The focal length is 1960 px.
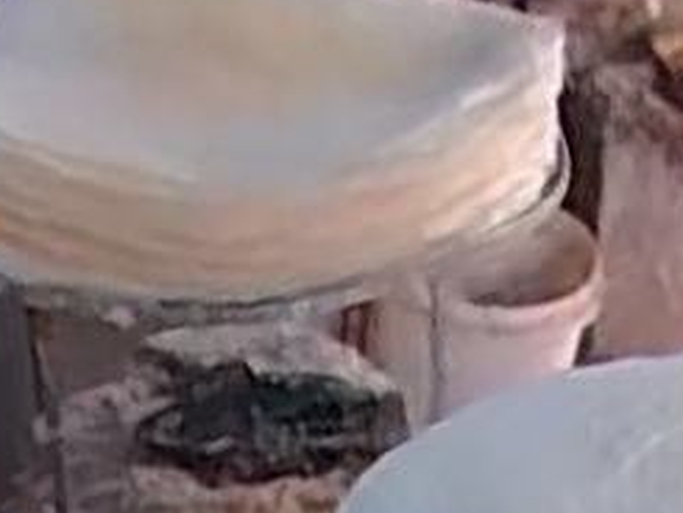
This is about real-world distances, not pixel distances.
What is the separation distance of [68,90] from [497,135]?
0.25 m

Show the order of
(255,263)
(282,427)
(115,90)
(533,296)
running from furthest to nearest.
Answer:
(533,296) > (282,427) > (115,90) > (255,263)

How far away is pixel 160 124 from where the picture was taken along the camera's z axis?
1081 mm

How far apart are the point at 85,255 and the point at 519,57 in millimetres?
271

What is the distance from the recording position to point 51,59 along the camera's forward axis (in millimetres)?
1159

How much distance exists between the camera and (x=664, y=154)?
7.551ft

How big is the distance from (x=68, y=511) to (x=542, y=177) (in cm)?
36.4

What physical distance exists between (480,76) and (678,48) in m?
1.39

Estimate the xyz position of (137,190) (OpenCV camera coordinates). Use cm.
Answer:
(-10.6, -3.4, 102.4)

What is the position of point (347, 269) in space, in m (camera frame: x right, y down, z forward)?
(0.003, 0.006, 1.020)

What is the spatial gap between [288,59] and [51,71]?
14.1cm

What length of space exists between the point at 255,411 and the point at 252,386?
17 millimetres

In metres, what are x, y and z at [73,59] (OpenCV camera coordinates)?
(-0.158, -0.117, 1.153)

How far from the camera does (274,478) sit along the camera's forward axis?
1.23 meters

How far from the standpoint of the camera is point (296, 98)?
111.5 cm

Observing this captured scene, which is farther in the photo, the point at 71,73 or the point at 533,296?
the point at 533,296

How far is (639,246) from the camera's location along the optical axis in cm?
231.8

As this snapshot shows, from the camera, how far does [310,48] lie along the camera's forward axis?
1178 millimetres

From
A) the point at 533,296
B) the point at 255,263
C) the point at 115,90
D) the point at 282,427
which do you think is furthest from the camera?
the point at 533,296

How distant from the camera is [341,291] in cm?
103.5

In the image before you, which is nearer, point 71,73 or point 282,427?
point 71,73

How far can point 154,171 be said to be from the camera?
1041mm

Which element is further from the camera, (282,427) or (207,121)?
(282,427)
